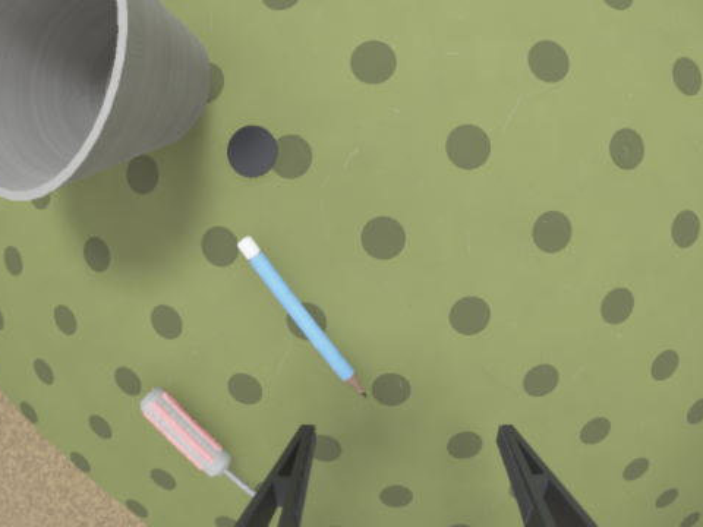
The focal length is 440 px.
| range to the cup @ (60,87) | 149 mm |
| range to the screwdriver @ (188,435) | 206 mm |
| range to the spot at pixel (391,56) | 164 mm |
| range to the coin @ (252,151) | 178 mm |
